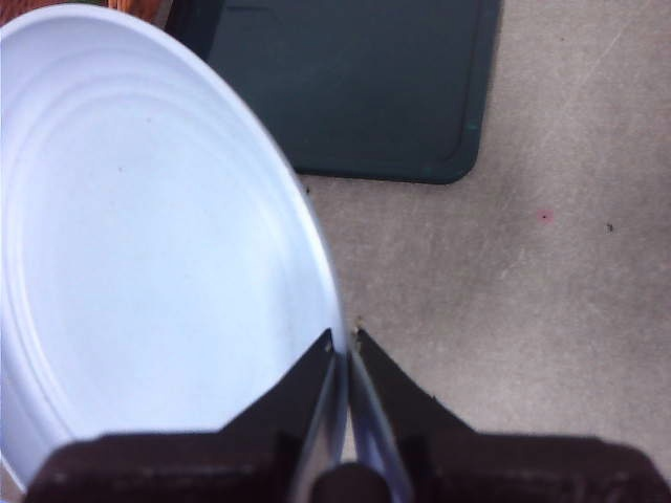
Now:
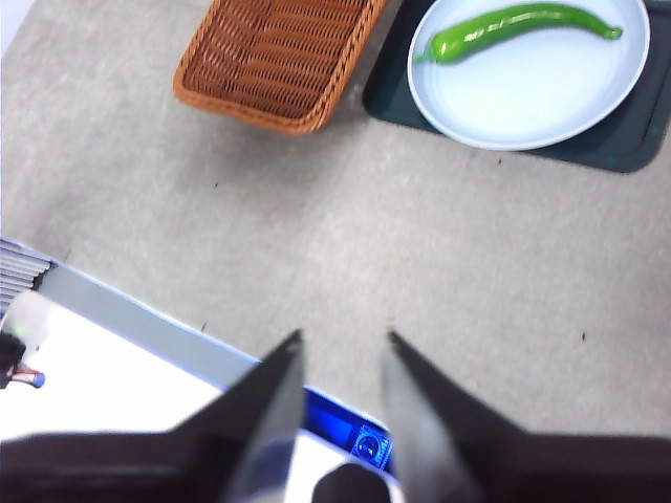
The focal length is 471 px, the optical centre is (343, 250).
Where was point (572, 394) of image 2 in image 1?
hidden
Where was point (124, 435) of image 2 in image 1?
on the gripper
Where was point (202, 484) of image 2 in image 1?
on the gripper
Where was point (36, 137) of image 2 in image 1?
out of view
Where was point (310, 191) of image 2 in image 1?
hidden
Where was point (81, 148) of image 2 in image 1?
out of view
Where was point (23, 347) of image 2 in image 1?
out of view
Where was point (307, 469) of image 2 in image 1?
out of view
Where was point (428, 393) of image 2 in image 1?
on the gripper
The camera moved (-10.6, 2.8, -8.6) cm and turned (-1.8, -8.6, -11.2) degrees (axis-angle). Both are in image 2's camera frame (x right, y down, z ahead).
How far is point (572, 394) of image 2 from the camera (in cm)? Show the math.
Match in image 1: hidden, so can't triangulate
Depth by eye ≈ 35.7 cm
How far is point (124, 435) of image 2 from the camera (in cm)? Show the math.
Match in image 1: it moves with the camera, so can't triangulate
Depth by eye ≈ 5.8 cm
